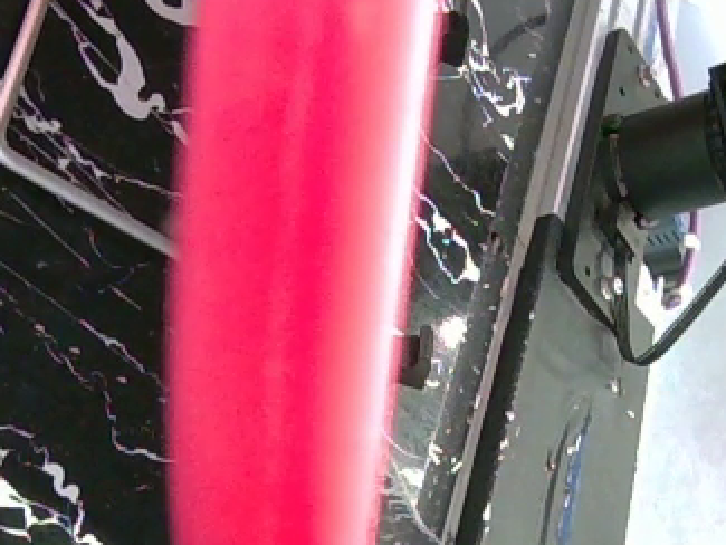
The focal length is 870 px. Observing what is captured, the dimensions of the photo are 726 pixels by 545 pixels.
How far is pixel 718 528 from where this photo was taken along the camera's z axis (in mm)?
557

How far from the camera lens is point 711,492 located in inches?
21.94

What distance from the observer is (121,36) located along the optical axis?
27.8 centimetres

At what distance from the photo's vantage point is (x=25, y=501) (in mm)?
220

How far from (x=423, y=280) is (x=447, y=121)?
8.4cm

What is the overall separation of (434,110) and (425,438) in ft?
0.492

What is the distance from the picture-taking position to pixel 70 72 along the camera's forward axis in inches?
10.27

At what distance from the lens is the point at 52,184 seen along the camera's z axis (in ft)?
0.781

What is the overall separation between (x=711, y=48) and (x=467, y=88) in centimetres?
37.8

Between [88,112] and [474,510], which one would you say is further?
[474,510]

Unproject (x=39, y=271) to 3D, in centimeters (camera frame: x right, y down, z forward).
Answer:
(-9.0, 0.0, 23.9)

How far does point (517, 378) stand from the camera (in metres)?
0.410

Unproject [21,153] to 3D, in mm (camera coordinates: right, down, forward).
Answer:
(-95, -33, 242)

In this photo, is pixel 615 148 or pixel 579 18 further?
pixel 579 18

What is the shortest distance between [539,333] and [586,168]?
0.111 metres

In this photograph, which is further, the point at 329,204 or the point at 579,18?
the point at 579,18

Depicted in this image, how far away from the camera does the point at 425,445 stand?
13.92 inches

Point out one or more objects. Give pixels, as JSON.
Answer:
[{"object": "metal wire stand", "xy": [27, 39]}]
